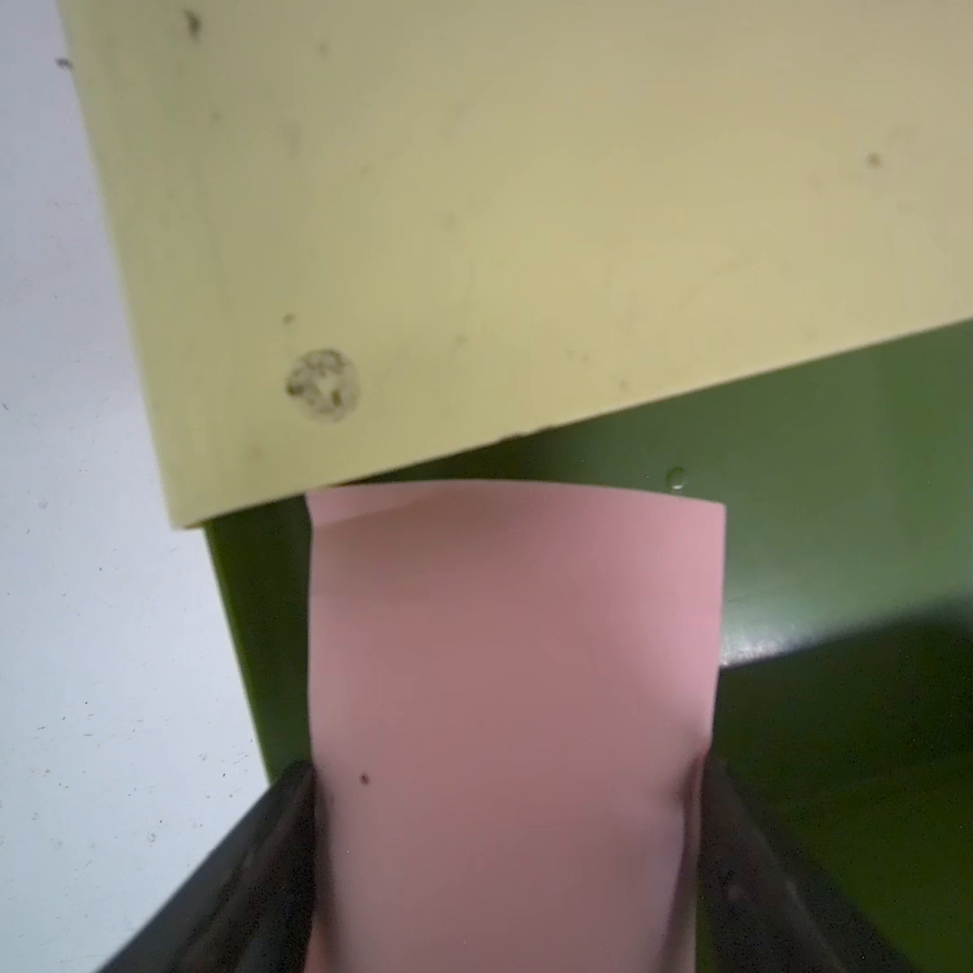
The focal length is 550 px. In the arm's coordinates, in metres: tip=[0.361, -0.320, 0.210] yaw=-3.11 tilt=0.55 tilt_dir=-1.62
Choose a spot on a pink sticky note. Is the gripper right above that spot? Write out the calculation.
Pink sticky note: pixel (520, 610)
Spot straight below the gripper: (526, 788)
Gap right in the picture ≈ -0.001 m
Gap up in the picture ≈ 0.031 m
Picture right, in the arm's axes = (cos(yaw), sin(yaw)) = (cos(-3.11), sin(-3.11)) = (-1.000, -0.032)
Picture up, in the arm's axes = (-sin(yaw), cos(yaw)) = (0.032, -1.000)
Move = gap right · picture right + gap up · picture up = -0.001 · (-1.000, -0.032) + 0.031 · (0.032, -1.000) = (0.002, -0.031) m
Target = tip + move = (0.361, -0.320) + (0.002, -0.031) = (0.363, -0.351) m
Distance to move = √(0.002² + (-0.031)²) = 0.031 m
Lined up (within 0.02 m)? 0.031 ≥ 0.02, so no
